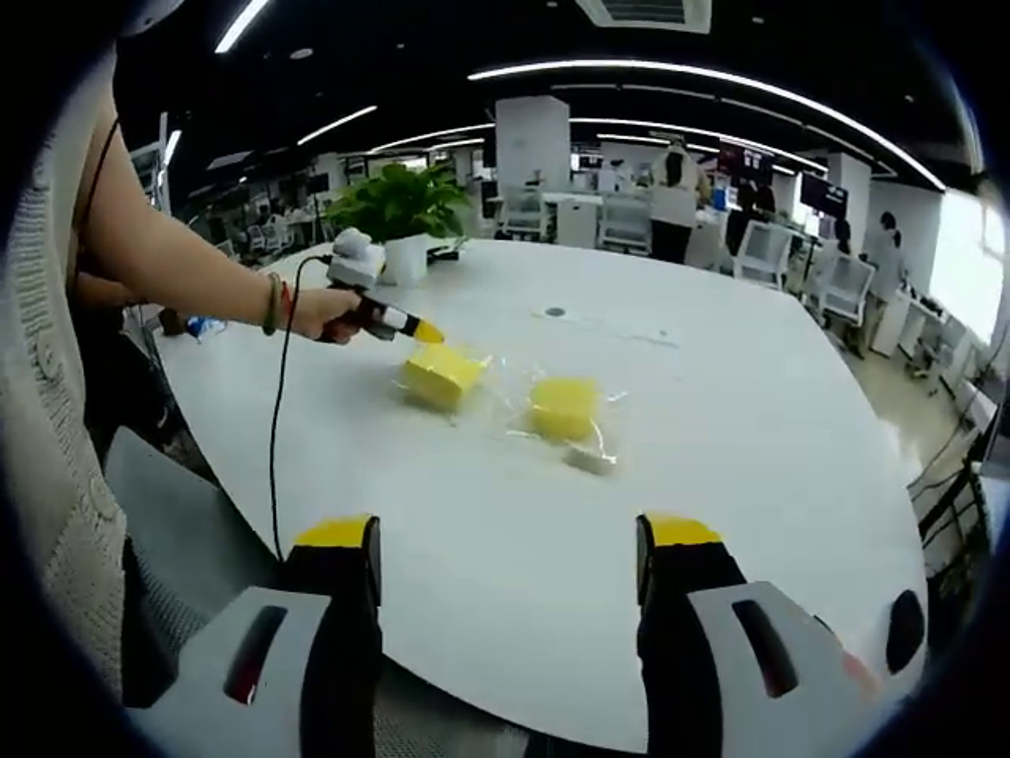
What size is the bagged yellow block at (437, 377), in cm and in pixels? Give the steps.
Real size ≈ 7.9 cm
Opposite edges: (426, 401), (452, 349)
Size in pixels = √((452 − 426)² + (401 − 349)²) = 58 px
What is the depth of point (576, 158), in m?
5.157
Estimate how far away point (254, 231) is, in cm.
381.2
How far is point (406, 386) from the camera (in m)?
0.430
